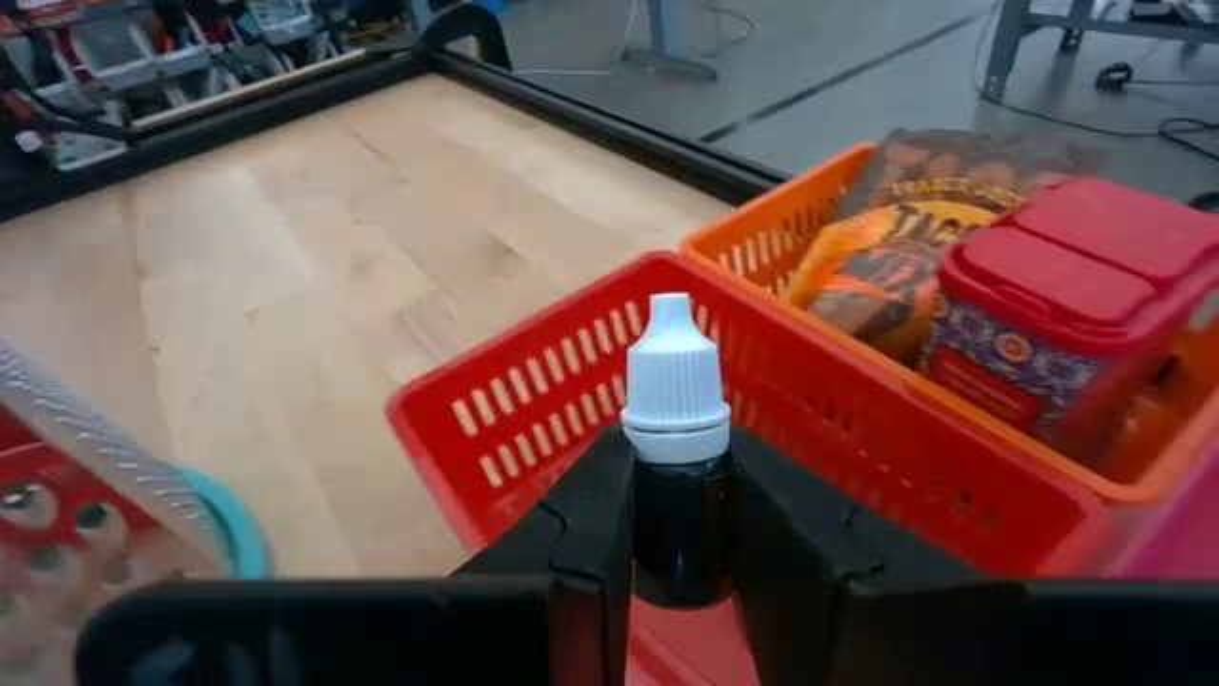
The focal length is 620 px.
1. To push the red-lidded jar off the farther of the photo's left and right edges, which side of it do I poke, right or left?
right
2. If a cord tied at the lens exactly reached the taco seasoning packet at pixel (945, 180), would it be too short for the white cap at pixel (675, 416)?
no
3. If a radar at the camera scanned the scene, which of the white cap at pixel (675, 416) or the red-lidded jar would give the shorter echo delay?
the white cap
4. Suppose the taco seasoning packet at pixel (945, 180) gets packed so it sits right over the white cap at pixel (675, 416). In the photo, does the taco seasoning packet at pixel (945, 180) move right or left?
left
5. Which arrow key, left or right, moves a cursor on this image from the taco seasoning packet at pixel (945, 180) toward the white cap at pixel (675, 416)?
left
